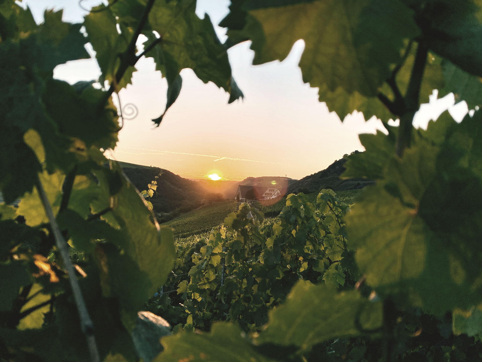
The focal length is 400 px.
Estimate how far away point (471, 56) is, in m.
0.326
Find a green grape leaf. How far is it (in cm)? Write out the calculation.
Location: (132, 250)
Edges: (116, 163), (133, 325)
Size in the image = √((133 - 116)² + (325 - 163)²) = 163 px
Physical size ≈ 13.7 cm
Distance = focal length × physical size / size in the image = 400 × 13.7 / 163 = 33.6 cm
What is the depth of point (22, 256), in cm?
34.0
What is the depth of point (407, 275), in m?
0.323
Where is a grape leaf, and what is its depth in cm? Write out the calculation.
Location: (319, 316)
Edges: (259, 333), (381, 306)
Size in the image = √((381 - 259)² + (333 - 306)²) = 125 px
Physical size ≈ 10.0 cm
Distance = focal length × physical size / size in the image = 400 × 10.0 / 125 = 32.0 cm
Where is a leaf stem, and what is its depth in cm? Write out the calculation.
Location: (411, 100)
Edges: (400, 156), (423, 44)
Size in the image = √((423 - 400)² + (156 - 44)²) = 114 px
Physical size ≈ 9.3 cm
Distance = focal length × physical size / size in the image = 400 × 9.3 / 114 = 32.6 cm
